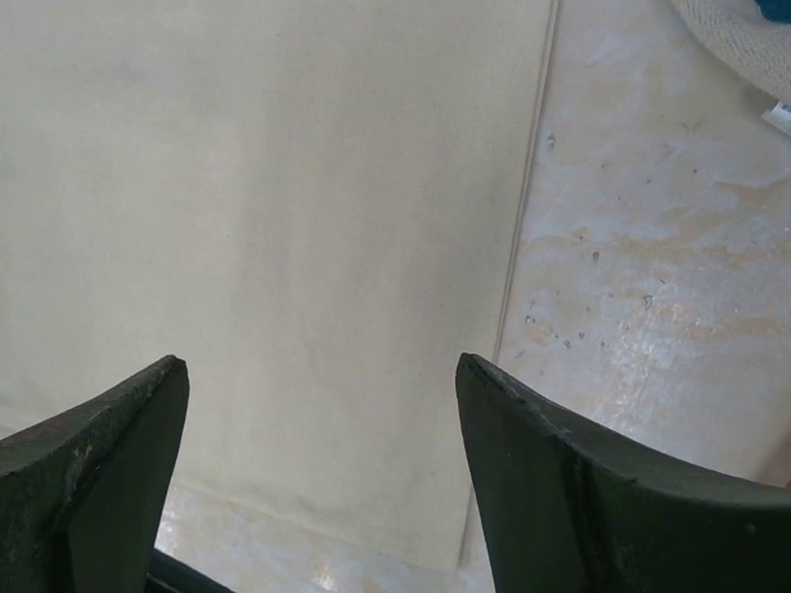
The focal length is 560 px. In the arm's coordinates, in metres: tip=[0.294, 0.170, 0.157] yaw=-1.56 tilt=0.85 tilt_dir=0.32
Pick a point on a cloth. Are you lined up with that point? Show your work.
Cloth: at (787, 26)
Where the gripper would land if it went straight down: (417, 310)
Gap right in the image ≈ 0.139 m
Gap up in the image ≈ 0.113 m
Image right, in the arm's axes = (cos(yaw), sin(yaw)) = (cos(-1.56), sin(-1.56)) = (0.011, -1.000)
Image up, in the arm's axes = (-sin(yaw), cos(yaw)) = (1.000, 0.011)
Move = gap right × image right + gap up × image up = 0.139 × (0.011, -1.000) + 0.113 × (1.000, 0.011) = (0.115, -0.138) m
Target = tip + move = (0.294, 0.170) + (0.115, -0.138) = (0.409, 0.032) m
Length of the move = √(0.115² + (-0.138)²) = 0.180 m
Lined up (within 0.02 m)? 0.180 ≥ 0.02, so no
